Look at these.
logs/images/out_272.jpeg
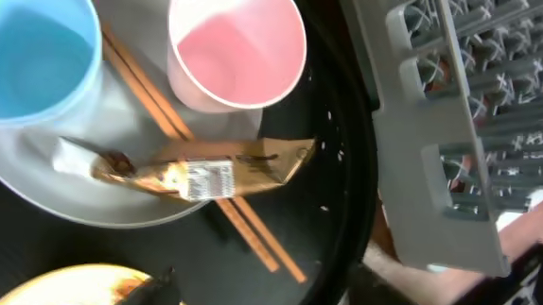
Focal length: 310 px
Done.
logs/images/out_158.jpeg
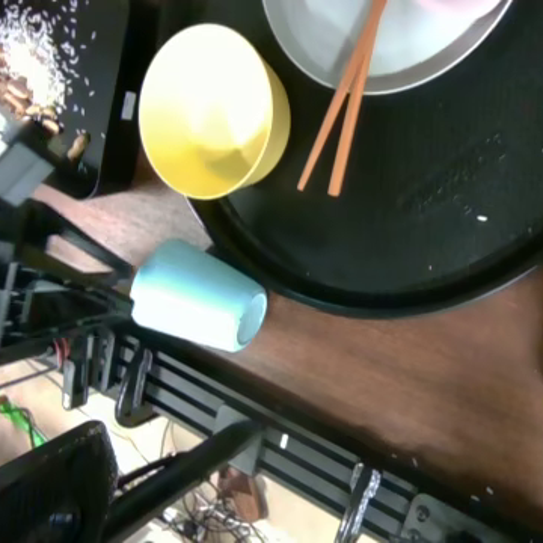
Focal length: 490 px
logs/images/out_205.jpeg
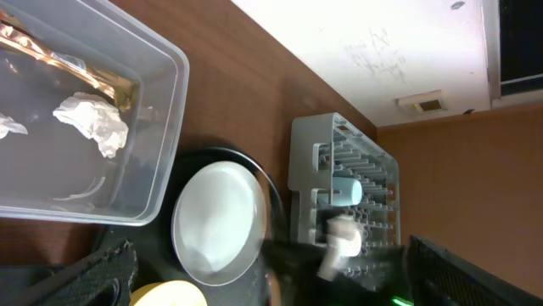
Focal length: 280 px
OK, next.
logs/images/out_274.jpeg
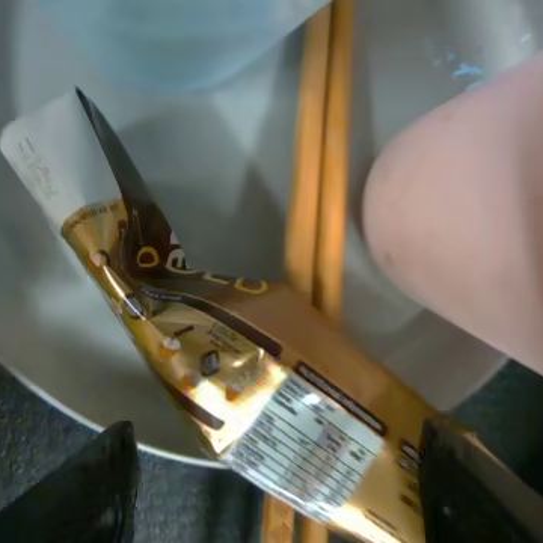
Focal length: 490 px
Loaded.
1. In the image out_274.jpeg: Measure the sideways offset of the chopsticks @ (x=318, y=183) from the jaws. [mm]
right: 11 mm
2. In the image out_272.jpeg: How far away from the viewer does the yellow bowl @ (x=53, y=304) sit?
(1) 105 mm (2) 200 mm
(2) 200 mm
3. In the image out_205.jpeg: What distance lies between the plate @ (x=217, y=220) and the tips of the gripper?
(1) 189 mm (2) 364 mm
(2) 364 mm
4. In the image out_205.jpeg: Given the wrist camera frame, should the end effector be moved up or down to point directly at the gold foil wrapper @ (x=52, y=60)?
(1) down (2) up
(2) up
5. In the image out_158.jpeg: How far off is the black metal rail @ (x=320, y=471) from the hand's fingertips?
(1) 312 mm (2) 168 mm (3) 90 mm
(1) 312 mm
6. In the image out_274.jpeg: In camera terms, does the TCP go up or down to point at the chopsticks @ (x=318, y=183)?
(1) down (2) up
(2) up
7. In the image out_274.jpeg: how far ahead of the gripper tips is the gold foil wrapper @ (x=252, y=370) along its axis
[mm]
12 mm
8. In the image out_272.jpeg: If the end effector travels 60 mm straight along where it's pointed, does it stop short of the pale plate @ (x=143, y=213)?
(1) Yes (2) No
(1) Yes
